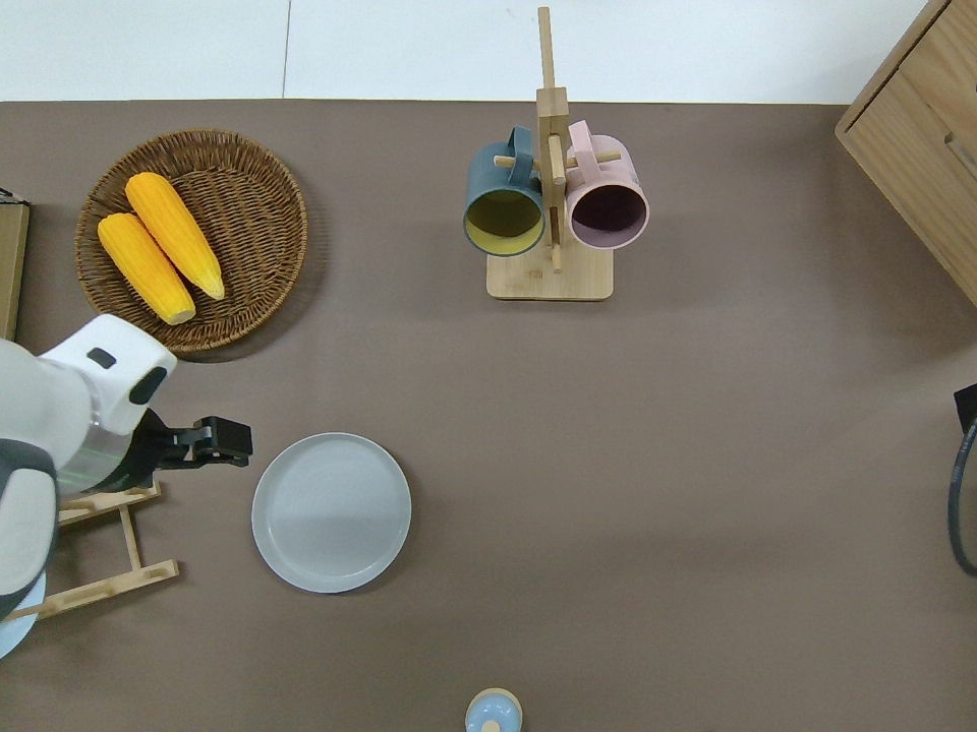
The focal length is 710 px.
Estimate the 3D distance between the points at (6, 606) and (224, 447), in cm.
21.3
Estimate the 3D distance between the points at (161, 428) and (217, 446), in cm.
4.3
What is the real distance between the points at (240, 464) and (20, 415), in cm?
25.9
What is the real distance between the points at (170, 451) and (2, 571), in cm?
19.4
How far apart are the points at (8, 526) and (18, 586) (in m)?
0.037
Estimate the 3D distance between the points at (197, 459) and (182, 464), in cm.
1.3
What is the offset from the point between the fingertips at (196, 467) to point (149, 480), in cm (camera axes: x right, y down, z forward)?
-4.2, 1.2, -0.6
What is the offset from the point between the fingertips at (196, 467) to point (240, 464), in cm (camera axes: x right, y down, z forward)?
4.8, -0.5, -1.3
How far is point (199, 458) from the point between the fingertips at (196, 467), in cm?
7.8
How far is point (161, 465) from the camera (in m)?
0.585
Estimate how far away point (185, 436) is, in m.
0.583
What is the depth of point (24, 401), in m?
0.413
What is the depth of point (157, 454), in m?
0.554
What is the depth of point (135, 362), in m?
0.499
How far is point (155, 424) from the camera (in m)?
0.556
